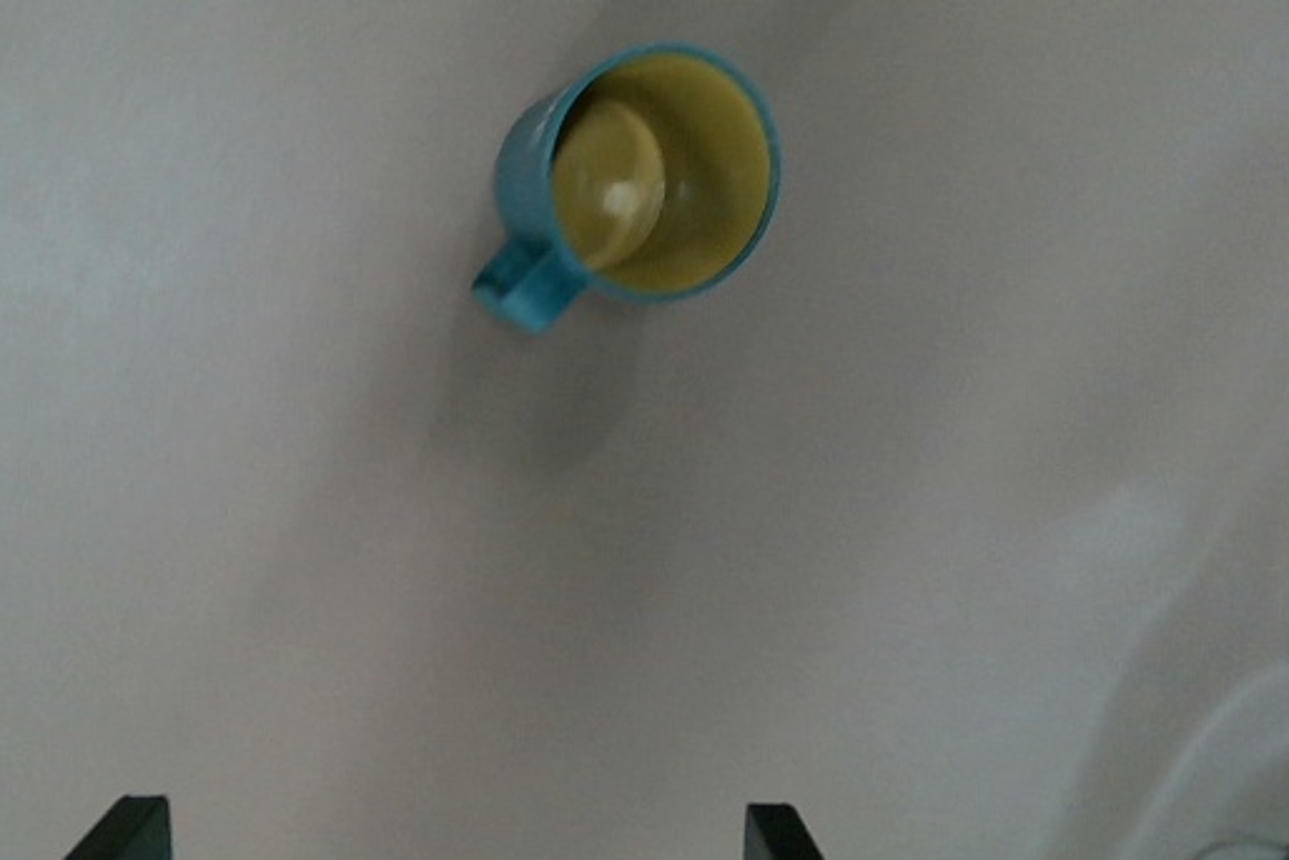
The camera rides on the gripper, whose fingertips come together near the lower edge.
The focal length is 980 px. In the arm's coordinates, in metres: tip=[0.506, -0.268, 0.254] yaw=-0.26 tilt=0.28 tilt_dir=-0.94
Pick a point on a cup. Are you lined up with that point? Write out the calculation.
Cup: at (640, 179)
Where the gripper would land: (359, 447)
Offset right in the picture ~ 0.120 m
Offset up in the picture ~ 0.106 m
Picture right, in the arm's axes = (cos(yaw), sin(yaw)) = (cos(-0.26), sin(-0.26)) = (0.966, -0.257)
Picture up, in the arm's axes = (-sin(yaw), cos(yaw)) = (0.257, 0.966)
Move = offset right * picture right + offset up * picture up = 0.120 * (0.966, -0.257) + 0.106 * (0.257, 0.966) = (0.143, 0.072) m
Target = tip + move = (0.506, -0.268) + (0.143, 0.072) = (0.649, -0.196) m
Length of the move = sqrt(0.143**2 + 0.072**2) = 0.160 m
Lined up (within 0.02 m)? 0.160 >= 0.02, so no
